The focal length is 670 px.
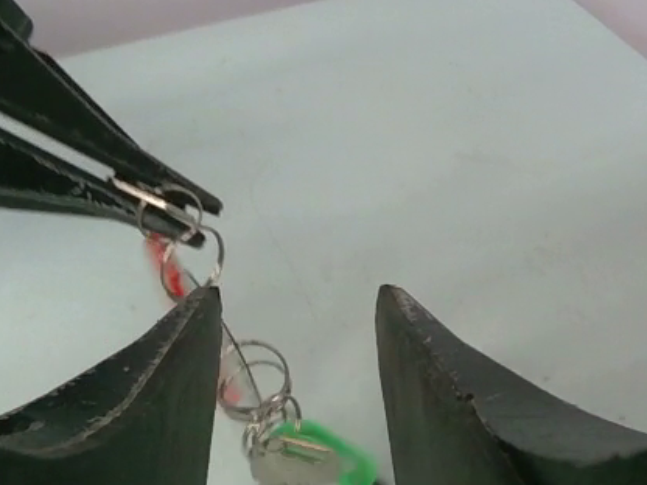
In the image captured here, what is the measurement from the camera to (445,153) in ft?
1.823

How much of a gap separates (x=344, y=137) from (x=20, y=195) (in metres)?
0.426

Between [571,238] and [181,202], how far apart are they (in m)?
0.373

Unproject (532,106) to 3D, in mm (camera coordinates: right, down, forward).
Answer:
(184, -120, 593)

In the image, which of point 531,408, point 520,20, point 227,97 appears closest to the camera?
point 531,408

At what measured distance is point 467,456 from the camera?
7.1 cm

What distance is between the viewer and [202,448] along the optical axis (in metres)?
0.121

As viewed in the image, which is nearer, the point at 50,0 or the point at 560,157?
the point at 560,157

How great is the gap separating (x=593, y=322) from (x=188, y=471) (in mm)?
391

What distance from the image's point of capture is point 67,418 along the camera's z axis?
0.250ft

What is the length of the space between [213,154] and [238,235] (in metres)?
0.097

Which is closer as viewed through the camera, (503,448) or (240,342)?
(503,448)

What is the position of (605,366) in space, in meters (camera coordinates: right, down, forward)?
(0.174, 0.077, 0.422)

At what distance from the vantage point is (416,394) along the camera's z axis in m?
0.098

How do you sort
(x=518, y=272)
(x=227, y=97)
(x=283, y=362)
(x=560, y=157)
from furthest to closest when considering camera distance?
(x=227, y=97) > (x=560, y=157) > (x=518, y=272) > (x=283, y=362)

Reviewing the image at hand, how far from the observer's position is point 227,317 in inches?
17.84

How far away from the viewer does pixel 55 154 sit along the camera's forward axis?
6.76 inches

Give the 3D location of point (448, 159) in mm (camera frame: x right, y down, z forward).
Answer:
(102, -68, 550)

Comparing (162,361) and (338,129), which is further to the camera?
(338,129)

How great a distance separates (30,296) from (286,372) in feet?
0.645

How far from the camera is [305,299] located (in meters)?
0.462

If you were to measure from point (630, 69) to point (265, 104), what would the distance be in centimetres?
33.9

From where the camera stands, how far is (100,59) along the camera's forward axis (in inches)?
26.14
